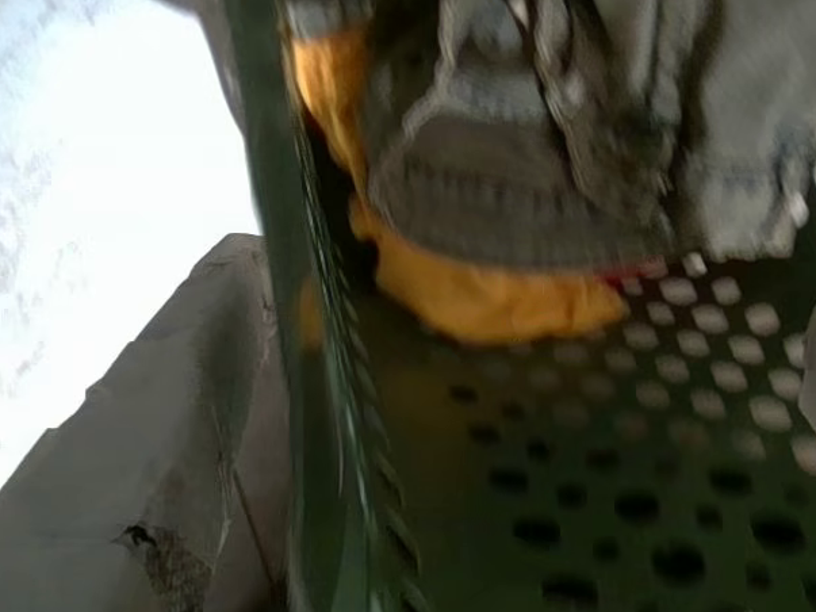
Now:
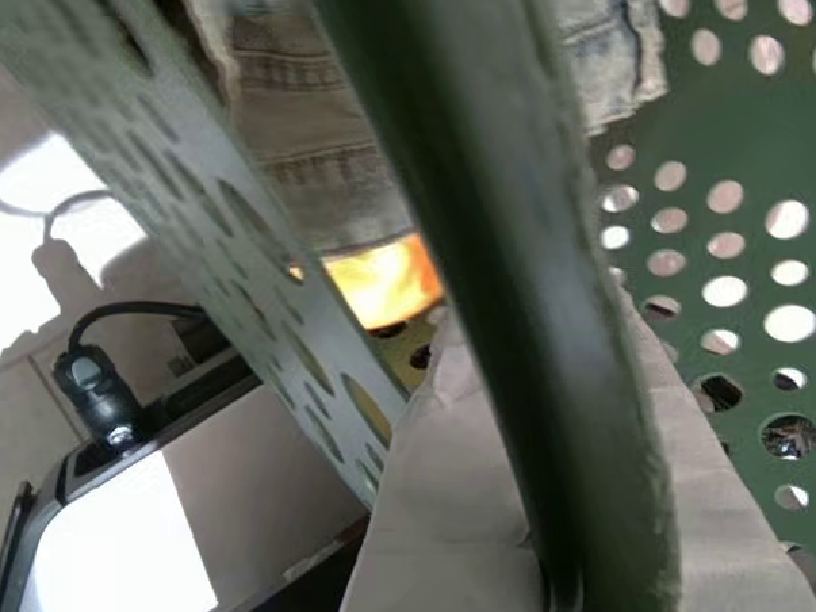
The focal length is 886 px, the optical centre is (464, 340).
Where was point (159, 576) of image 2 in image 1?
out of view
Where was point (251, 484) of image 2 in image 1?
out of view
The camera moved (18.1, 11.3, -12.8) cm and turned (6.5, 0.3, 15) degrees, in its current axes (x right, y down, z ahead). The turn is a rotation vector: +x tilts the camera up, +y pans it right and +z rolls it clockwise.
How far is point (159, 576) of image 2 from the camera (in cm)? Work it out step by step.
Match in image 1: out of view, so can't triangulate
Depth by eye ~ 41.6 cm
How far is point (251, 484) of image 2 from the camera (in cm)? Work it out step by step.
Match in image 1: out of view, so can't triangulate
Depth by eye ~ 42.6 cm
